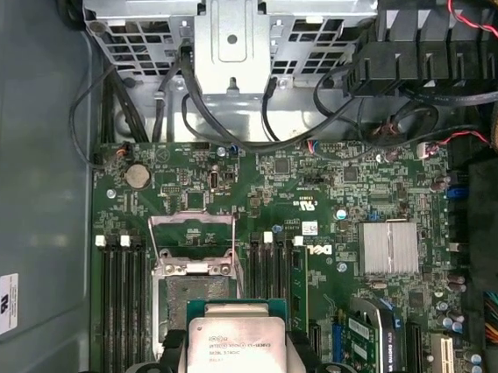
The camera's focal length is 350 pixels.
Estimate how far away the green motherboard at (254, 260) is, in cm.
29.3
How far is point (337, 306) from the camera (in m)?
0.288
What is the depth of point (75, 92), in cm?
27.0
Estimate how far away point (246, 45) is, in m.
0.221
